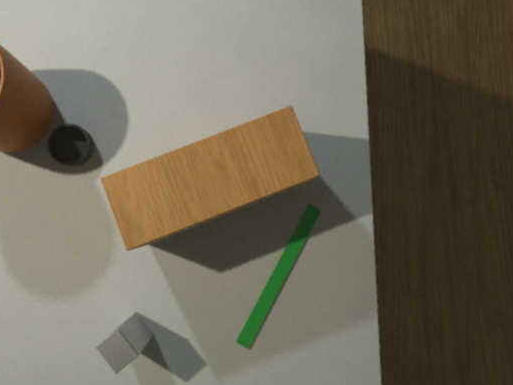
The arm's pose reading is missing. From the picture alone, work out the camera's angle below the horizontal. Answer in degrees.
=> 85
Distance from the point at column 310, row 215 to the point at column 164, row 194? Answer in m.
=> 0.200
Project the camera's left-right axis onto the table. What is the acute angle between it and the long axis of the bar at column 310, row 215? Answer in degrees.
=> 61
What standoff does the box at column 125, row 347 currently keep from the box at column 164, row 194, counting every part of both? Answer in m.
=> 0.081
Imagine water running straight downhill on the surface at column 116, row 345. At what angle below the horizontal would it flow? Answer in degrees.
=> 0
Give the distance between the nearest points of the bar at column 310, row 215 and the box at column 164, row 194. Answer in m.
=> 0.025
